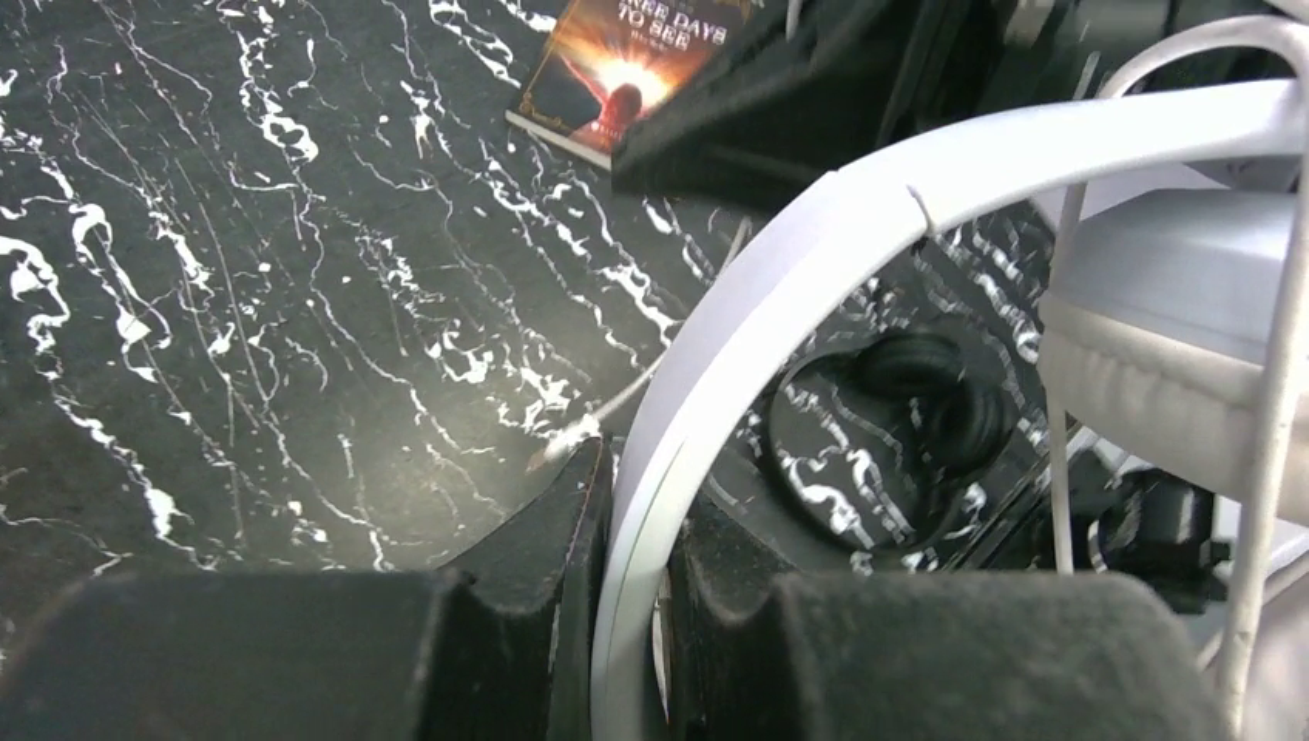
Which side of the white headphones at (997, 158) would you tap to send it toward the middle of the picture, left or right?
Right.
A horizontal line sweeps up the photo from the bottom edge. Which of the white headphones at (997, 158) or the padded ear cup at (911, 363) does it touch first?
The padded ear cup.
